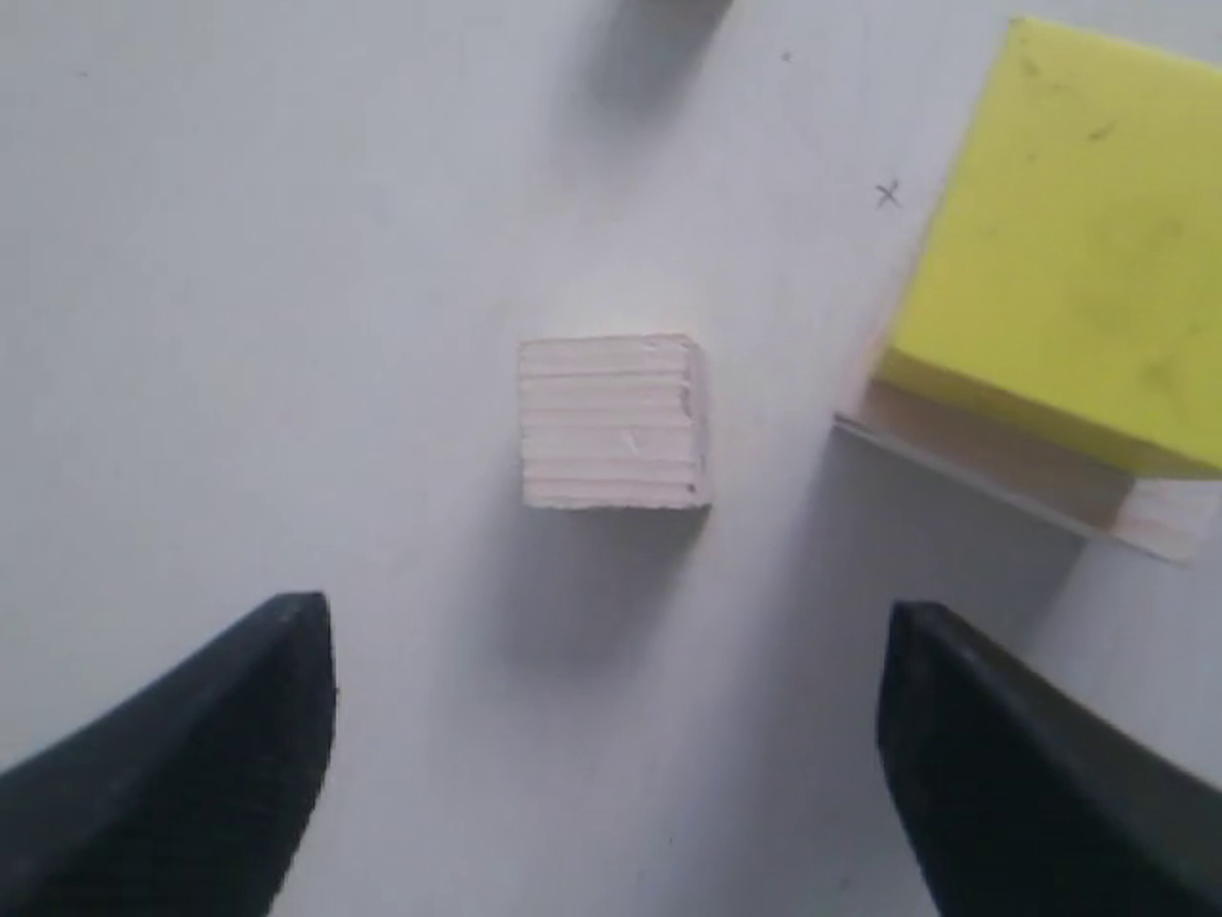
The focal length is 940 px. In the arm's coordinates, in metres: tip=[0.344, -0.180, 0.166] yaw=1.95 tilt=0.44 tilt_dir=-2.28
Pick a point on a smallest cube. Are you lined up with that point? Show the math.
Smallest cube: at (613, 409)
Going straight down, the gripper lands at: (739, 533)
Gap right in the picture ≈ -0.031 m
Gap up in the picture ≈ 0.038 m
Picture right, in the arm's axes = (cos(yaw), sin(yaw)) = (cos(1.95), sin(1.95)) = (-0.370, 0.929)
Picture up, in the arm's axes = (-sin(yaw), cos(yaw)) = (-0.929, -0.370)
Move = gap right · picture right + gap up · picture up = -0.031 · (-0.370, 0.929) + 0.038 · (-0.929, -0.370) = (-0.024, -0.043) m
New position = tip + move = (0.344, -0.180) + (-0.024, -0.043) = (0.320, -0.223) m
Distance to move = √((-0.024)² + (-0.043)²) = 0.049 m
Lined up (within 0.02 m)? 0.049 ≥ 0.02, so no
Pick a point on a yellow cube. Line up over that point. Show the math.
Yellow cube: at (1058, 316)
Going straight down, the gripper lands at: (739, 533)
Gap right in the picture ≈ 0.063 m
Gap up in the picture ≈ 0.049 m
Picture right, in the arm's axes = (cos(yaw), sin(yaw)) = (cos(1.95), sin(1.95)) = (-0.370, 0.929)
Picture up, in the arm's axes = (-sin(yaw), cos(yaw)) = (-0.929, -0.370)
Move = gap right · picture right + gap up · picture up = 0.063 · (-0.370, 0.929) + 0.049 · (-0.929, -0.370) = (-0.069, 0.040) m
New position = tip + move = (0.344, -0.180) + (-0.069, 0.040) = (0.275, -0.140) m
Distance to move = √((-0.069)² + 0.040²) = 0.080 m
Lined up to begin with (within 0.02 m)? 0.080 ≥ 0.02, so no
